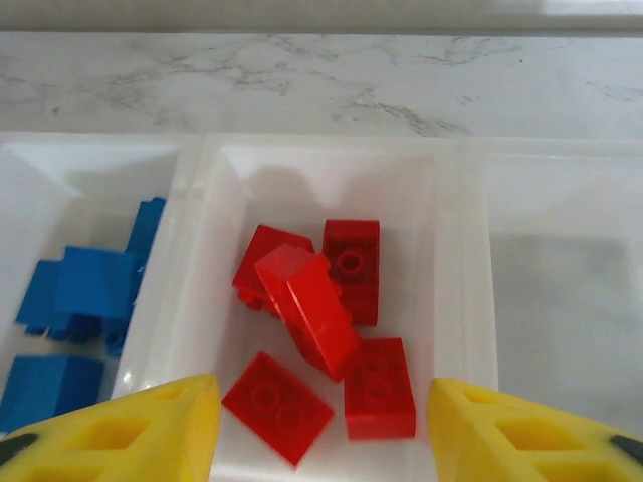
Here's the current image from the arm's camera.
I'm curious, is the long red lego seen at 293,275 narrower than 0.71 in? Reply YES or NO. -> NO
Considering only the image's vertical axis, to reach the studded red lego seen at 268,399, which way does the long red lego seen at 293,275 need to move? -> down
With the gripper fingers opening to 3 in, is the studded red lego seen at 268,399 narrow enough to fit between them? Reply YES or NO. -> YES
